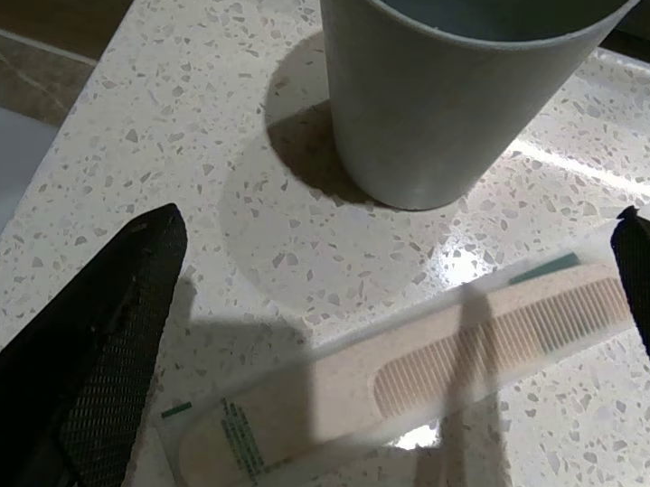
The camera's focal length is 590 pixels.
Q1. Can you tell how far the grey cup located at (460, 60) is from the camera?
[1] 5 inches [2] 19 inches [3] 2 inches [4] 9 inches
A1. [1]

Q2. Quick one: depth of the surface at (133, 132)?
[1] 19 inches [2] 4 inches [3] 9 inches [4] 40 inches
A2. [3]

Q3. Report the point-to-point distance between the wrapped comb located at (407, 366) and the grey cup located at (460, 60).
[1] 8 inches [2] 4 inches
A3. [2]

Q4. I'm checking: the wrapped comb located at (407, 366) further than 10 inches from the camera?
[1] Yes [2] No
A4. [2]

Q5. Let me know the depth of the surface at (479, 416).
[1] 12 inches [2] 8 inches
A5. [2]

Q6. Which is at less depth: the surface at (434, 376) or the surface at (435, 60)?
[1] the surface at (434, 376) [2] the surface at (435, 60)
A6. [2]

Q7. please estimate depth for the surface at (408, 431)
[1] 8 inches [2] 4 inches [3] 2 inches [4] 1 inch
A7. [1]

